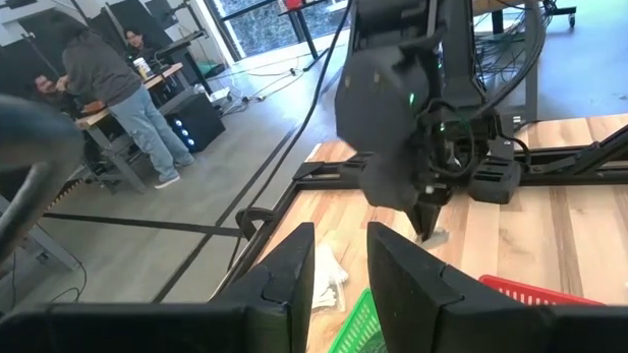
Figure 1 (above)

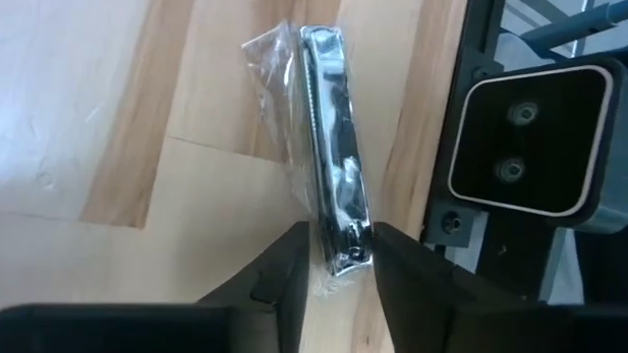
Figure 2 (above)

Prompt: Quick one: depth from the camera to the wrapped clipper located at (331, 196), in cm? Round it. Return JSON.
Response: {"answer_cm": 9}

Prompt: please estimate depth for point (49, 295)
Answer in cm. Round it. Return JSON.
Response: {"answer_cm": 7}

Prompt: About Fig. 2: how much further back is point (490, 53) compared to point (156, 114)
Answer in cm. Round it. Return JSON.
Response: {"answer_cm": 4}

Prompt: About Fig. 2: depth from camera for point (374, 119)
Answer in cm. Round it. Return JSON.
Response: {"answer_cm": 9}

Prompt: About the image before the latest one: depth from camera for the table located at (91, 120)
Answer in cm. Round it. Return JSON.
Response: {"answer_cm": 286}

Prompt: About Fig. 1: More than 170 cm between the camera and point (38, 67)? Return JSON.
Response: {"answer": true}

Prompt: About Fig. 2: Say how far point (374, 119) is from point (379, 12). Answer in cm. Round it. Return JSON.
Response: {"answer_cm": 3}

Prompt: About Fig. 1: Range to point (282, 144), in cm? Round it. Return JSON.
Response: {"answer_cm": 308}

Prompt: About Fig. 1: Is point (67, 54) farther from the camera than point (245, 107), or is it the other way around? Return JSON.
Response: {"answer": "point (245, 107)"}

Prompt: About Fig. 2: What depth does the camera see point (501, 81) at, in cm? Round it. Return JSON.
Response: {"answer_cm": 11}

